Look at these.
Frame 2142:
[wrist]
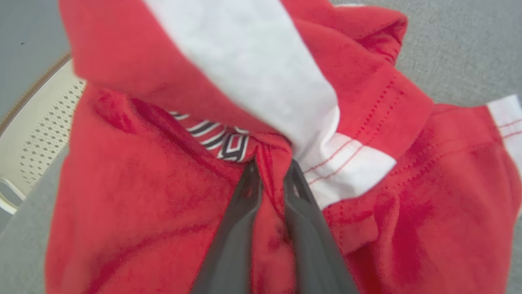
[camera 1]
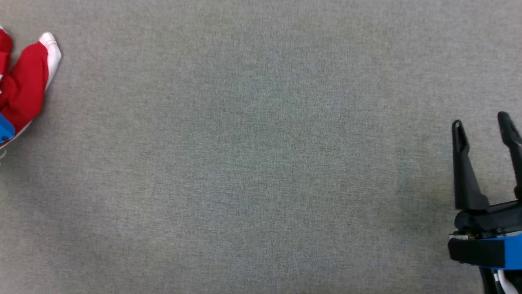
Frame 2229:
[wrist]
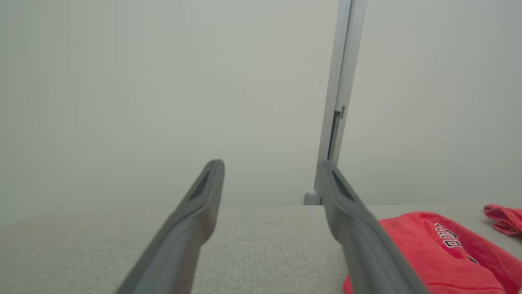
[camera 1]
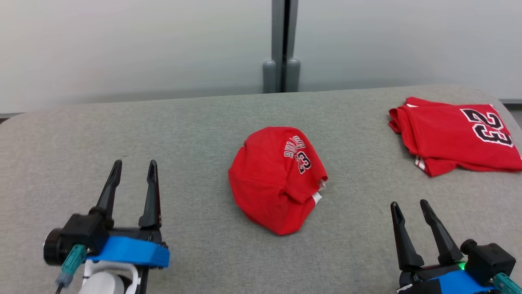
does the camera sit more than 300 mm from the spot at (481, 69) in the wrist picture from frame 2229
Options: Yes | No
Yes

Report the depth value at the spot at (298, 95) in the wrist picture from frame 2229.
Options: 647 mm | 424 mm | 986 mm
647 mm

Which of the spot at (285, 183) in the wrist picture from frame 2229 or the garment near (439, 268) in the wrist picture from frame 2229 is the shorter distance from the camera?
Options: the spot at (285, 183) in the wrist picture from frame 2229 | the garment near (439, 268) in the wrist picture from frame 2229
the garment near (439, 268) in the wrist picture from frame 2229

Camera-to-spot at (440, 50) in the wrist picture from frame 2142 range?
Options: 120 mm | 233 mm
120 mm

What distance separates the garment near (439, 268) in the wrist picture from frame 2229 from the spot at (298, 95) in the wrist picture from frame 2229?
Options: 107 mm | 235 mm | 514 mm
514 mm

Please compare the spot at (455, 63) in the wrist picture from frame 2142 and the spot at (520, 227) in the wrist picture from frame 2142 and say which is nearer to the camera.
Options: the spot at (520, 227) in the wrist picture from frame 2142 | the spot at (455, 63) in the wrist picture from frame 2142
the spot at (520, 227) in the wrist picture from frame 2142

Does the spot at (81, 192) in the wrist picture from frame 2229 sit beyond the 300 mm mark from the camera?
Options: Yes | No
Yes

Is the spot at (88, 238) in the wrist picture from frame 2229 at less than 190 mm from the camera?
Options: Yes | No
No

